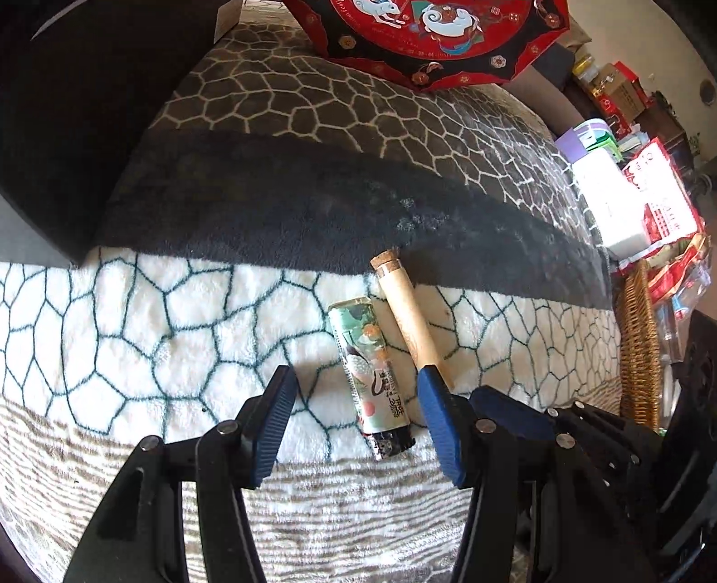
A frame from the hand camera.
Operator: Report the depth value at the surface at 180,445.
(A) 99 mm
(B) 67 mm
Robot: B
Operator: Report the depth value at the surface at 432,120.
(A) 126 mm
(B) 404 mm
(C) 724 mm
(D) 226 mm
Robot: D
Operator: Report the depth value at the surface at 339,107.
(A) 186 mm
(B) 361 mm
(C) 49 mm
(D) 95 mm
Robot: A
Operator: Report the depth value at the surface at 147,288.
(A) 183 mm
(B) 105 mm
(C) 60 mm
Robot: B
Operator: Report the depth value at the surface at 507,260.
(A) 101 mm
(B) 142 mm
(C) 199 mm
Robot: C
